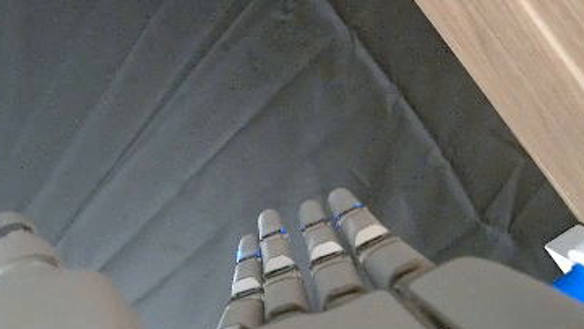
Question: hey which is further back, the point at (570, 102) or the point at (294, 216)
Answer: the point at (294, 216)

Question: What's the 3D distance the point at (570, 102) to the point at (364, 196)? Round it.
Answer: 22 cm

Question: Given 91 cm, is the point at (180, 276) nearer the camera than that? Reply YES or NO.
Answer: YES

